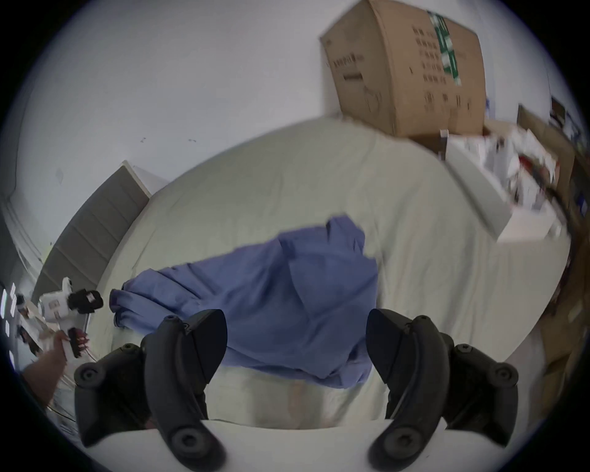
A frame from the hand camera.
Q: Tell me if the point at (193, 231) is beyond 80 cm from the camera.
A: no
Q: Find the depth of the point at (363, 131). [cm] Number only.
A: 55.2
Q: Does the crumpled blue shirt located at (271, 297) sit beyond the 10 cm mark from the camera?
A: yes
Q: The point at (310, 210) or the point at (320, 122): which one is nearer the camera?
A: point at (310, 210)
